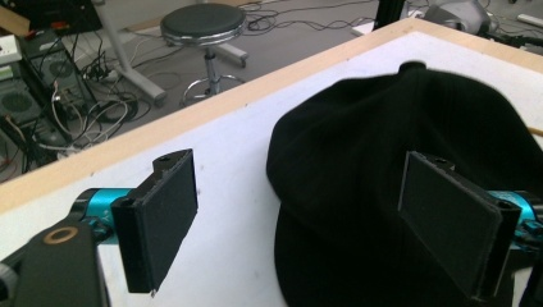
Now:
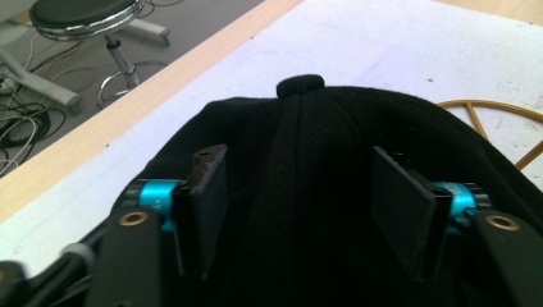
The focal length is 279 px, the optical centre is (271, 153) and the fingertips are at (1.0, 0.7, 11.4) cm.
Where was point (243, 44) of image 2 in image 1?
[341, 62]
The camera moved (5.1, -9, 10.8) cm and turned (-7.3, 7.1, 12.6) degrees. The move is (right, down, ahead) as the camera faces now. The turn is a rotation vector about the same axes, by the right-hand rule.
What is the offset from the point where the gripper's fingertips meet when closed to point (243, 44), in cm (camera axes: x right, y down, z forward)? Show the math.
In image 1: (341, 62)
Lens distortion: small
Corrected for the turn = (341, 62) rotated by (7.3, -7.1, -12.6) degrees = (282, 13)
Shift in x = 282 - 243 = 39 px
Pixels from centre = 282 - 271 = 11 px
Depth = (focal length * move right - pixels from centre * move ahead) / shift = (279 * 5.1 - 11 * 10.8) / 39 = (1422.9 - 118.8) / 39 = 1304.1 / 39 = 33.4 cm
Right of the camera = (x - centre x) * depth / focal length = (243 - 271) * 33.4 / 279 = -3.4 cm
Down from the camera = (y - centre y) * depth / focal length = (44 - 153) * 33.4 / 279 = -13.0 cm
From the fingertips = (right, down, depth) - fingertips = (-3.4, -13.0, 33.4) - (1.0, 0.7, 11.4) = (-4.4, -13.7, 22.0) cm
Between the fingers? no
